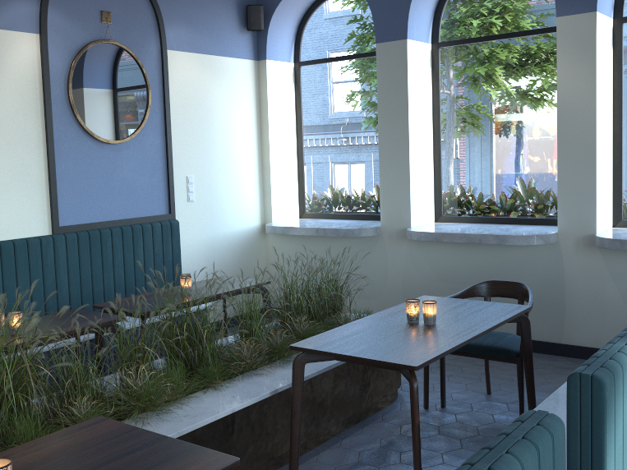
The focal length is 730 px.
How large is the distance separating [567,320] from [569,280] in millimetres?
320

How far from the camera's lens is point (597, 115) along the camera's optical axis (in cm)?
567

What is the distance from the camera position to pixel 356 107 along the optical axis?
7.44 m

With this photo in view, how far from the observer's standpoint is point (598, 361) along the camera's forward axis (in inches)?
100

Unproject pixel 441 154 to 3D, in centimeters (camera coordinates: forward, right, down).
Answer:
(696, 121, -76)

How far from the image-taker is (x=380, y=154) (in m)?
6.77

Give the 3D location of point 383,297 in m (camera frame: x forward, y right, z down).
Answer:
(6.92, 0.65, 0.59)

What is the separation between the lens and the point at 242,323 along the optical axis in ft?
14.2

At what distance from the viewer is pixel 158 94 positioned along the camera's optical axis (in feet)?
21.0

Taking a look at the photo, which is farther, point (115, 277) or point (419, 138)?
point (419, 138)

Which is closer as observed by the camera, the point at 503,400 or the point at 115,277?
the point at 503,400

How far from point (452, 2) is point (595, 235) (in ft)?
8.37

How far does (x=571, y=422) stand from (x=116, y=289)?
432 centimetres

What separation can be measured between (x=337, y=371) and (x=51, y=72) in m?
3.19

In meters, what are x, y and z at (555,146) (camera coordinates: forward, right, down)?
(6.35, 2.06, -0.76)

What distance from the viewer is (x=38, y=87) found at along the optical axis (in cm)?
540

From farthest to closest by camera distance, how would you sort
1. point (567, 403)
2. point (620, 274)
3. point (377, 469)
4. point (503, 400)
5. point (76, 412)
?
point (620, 274)
point (503, 400)
point (377, 469)
point (76, 412)
point (567, 403)

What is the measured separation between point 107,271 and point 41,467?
379 centimetres

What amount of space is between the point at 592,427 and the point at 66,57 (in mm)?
4712

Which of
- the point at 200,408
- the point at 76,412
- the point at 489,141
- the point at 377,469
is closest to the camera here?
the point at 76,412

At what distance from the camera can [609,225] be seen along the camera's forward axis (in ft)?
19.9

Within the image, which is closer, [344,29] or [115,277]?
[115,277]

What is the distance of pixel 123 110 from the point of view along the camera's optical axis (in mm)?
6062
